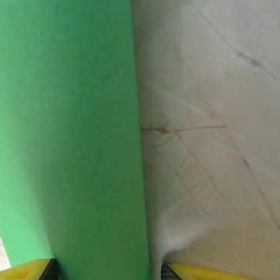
Where is the paper at (51, 129) left-right relative to the gripper fingers, and how far, in mm? Tell me briefly.
Something like 16 millimetres to the left.
Give the vertical distance between the gripper's pointing direction and the paper at (51, 129) in the hand-mounted camera view. (in mm) Tell me briefly.
Around 46 millimetres up, I think.
